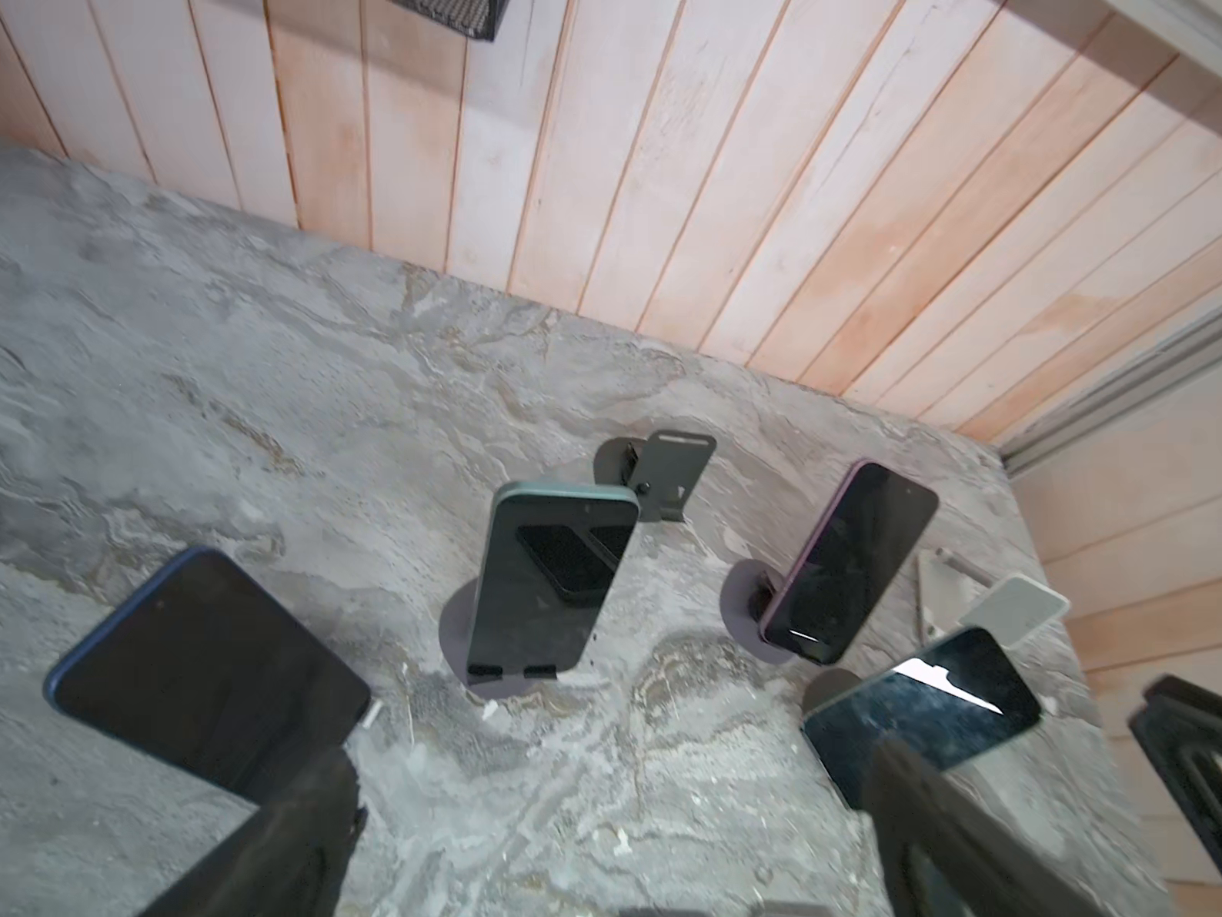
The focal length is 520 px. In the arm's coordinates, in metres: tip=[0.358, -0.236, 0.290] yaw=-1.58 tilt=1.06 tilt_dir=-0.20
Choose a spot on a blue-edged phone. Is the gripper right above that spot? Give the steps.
Blue-edged phone: at (207, 671)
Spot straight below the gripper: (460, 815)
Offset right in the picture ≈ -0.126 m
Offset up in the picture ≈ 0.050 m
Picture right, in the arm's axes = (cos(yaw), sin(yaw)) = (cos(-1.58), sin(-1.58)) = (-0.009, -1.000)
Picture up, in the arm's axes = (-sin(yaw), cos(yaw)) = (1.000, -0.009)
Move = offset right × picture right + offset up × picture up = -0.126 × (-0.009, -1.000) + 0.050 × (1.000, -0.009) = (0.051, 0.126) m
New position = tip + move = (0.358, -0.236) + (0.051, 0.126) = (0.409, -0.110) m
Distance to move = √(0.051² + 0.126²) = 0.136 m
Lined up (within 0.02 m)? 0.136 ≥ 0.02, so no
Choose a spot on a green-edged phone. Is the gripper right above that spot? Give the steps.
Green-edged phone: at (551, 584)
Spot straight below the gripper: (460, 815)
Offset right in the picture ≈ 0.021 m
Offset up in the picture ≈ 0.094 m
Picture right, in the arm's axes = (cos(yaw), sin(yaw)) = (cos(-1.58), sin(-1.58)) = (-0.009, -1.000)
Picture up, in the arm's axes = (-sin(yaw), cos(yaw)) = (1.000, -0.009)
Move = offset right × picture right + offset up × picture up = 0.021 × (-0.009, -1.000) + 0.094 × (1.000, -0.009) = (0.094, -0.022) m
New position = tip + move = (0.358, -0.236) + (0.094, -0.022) = (0.452, -0.258) m
Distance to move = √(0.094² + (-0.022)²) = 0.097 m
Lined up (within 0.02 m)? 0.097 ≥ 0.02, so no
